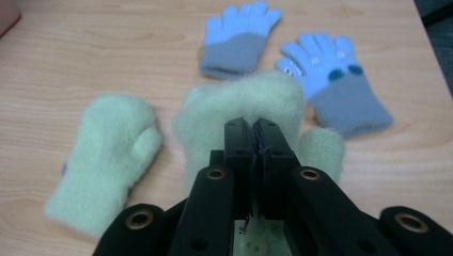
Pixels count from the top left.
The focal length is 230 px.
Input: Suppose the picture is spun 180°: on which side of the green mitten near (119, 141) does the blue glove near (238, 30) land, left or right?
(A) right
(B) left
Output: B
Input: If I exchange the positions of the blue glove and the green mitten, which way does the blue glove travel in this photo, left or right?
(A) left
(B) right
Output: A
